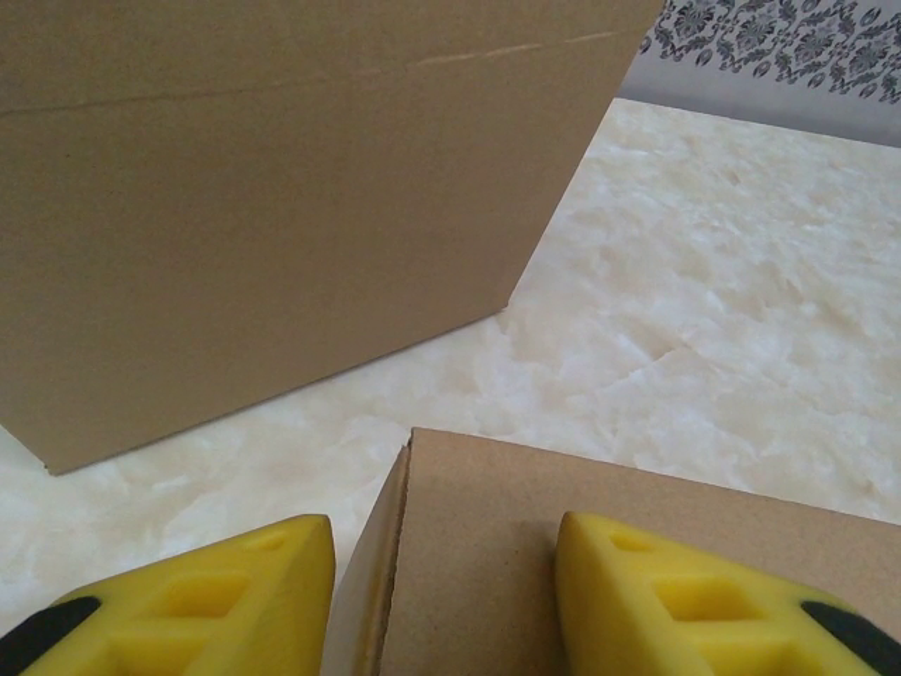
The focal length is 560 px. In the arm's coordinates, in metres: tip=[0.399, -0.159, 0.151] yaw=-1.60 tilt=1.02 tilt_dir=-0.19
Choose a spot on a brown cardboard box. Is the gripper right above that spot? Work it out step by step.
Brown cardboard box: pixel (445, 592)
Spot straight below the gripper: (442, 548)
Offset right in the picture ≈ 0.000 m
Offset up in the picture ≈ -0.007 m
Picture right, in the arm's axes = (cos(yaw), sin(yaw)) = (cos(-1.60), sin(-1.60)) = (-0.029, -1.000)
Picture up, in the arm's axes = (-sin(yaw), cos(yaw)) = (1.000, -0.029)
Move = offset right × picture right + offset up × picture up = 0.000 × (-0.029, -1.000) + (-0.007) × (1.000, -0.029) = (-0.007, 0.000) m
Target = tip + move = (0.399, -0.159) + (-0.007, 0.000) = (0.392, -0.159) m
Length of the move = √((-0.007)² + 0.000²) = 0.007 m
Lined up (within 0.02 m)? 0.007 < 0.02, so yes
